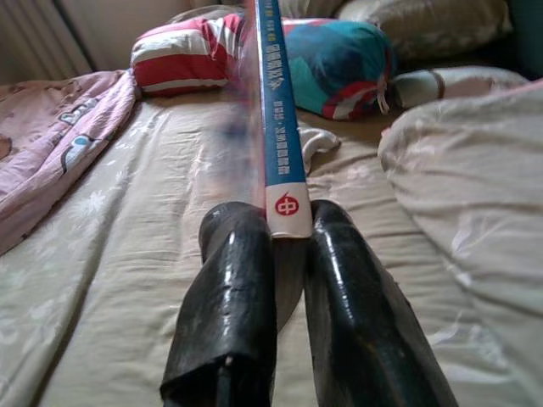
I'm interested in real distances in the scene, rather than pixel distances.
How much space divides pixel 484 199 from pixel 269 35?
0.38m

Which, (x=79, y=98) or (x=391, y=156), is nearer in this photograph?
(x=391, y=156)

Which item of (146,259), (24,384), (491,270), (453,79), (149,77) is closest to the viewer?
(491,270)

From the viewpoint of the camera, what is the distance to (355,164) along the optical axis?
0.67m

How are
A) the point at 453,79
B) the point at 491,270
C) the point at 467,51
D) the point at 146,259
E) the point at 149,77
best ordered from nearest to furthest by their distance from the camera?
the point at 491,270 → the point at 146,259 → the point at 453,79 → the point at 467,51 → the point at 149,77

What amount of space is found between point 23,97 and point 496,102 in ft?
4.93

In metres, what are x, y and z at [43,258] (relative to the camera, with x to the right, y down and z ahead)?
(-0.409, 0.100, 0.613)

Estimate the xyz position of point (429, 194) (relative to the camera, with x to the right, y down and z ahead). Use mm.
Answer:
(228, -12, 476)

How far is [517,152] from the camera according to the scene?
43.6 centimetres

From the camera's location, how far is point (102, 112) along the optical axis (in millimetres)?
954

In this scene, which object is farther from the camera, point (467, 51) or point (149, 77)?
point (149, 77)

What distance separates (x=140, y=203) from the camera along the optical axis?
69.0 centimetres

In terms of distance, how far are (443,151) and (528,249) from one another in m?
0.20

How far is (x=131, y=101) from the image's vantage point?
102.7 cm

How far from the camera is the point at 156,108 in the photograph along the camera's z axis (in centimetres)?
104.1

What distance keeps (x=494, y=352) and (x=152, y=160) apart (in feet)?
2.43

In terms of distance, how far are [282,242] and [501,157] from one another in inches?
18.68

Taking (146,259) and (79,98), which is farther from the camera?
(79,98)

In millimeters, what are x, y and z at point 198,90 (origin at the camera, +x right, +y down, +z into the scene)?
(-226, -360, 1079)

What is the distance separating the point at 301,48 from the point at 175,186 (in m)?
0.41

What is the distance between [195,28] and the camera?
3.218 ft

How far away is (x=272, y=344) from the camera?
60 millimetres

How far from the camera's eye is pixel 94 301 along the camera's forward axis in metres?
0.51
